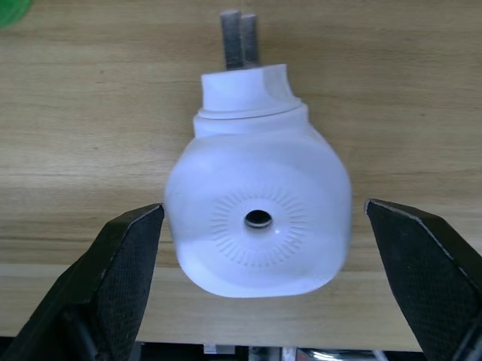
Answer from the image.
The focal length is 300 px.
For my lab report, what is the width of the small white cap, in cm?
Just about 1.3 cm.
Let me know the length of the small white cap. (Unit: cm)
That's around 2.5 cm.
